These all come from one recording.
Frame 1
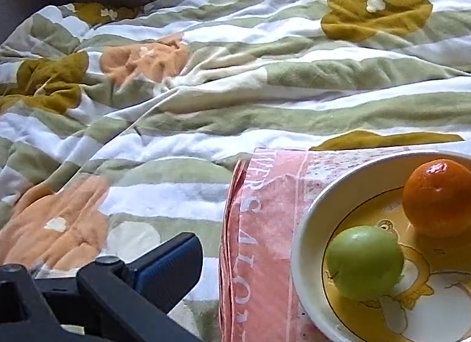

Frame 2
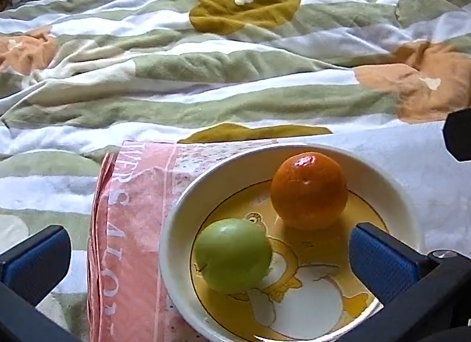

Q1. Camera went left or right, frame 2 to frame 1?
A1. left

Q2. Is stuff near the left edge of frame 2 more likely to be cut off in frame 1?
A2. no

